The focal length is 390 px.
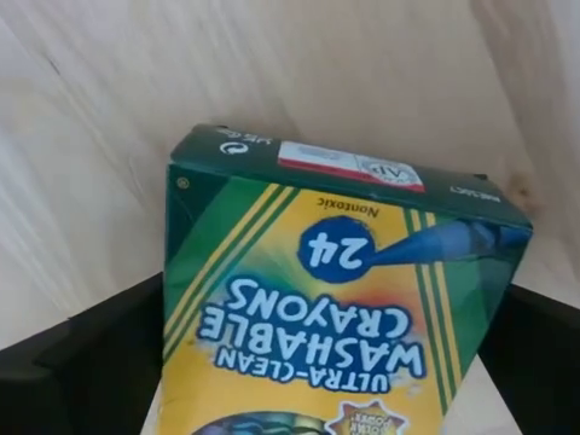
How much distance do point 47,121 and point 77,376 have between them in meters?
0.070

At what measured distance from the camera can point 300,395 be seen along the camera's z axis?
3.80 inches

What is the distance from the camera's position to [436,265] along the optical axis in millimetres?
80

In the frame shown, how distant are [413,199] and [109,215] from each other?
82 mm

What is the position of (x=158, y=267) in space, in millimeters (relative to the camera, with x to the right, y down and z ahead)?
(-39, 15, 115)

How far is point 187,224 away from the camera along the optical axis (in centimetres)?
8.0

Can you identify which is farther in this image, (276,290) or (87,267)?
(87,267)

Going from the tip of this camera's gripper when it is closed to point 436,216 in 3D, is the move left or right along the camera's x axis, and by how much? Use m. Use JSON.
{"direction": "right", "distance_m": 0.020}

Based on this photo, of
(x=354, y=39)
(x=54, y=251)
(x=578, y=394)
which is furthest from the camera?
(x=54, y=251)

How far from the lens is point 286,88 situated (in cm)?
9.5

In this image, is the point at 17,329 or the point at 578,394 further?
the point at 17,329

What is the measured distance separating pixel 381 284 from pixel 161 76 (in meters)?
0.071

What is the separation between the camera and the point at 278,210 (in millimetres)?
78

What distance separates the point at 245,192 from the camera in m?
0.077

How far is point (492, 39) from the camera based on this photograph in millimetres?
88

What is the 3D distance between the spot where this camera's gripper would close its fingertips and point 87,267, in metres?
0.070

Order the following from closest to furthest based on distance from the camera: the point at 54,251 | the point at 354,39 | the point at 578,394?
the point at 578,394 < the point at 354,39 < the point at 54,251

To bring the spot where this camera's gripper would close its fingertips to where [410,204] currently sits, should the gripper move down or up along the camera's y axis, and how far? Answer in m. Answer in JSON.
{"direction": "up", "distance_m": 0.022}

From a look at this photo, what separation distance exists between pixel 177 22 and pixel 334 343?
0.083 m

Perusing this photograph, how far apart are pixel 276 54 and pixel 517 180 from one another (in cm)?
6.8

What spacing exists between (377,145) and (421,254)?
0.105 feet

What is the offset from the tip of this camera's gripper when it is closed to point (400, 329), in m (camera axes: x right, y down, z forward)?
(0.016, 0.005, -0.022)

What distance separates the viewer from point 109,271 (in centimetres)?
11.6

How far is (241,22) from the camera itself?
0.090 meters

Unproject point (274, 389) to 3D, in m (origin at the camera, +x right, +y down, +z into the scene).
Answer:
(-0.004, 0.043, 0.096)

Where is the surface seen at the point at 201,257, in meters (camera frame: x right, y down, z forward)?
(-0.019, 0.009, 0.083)
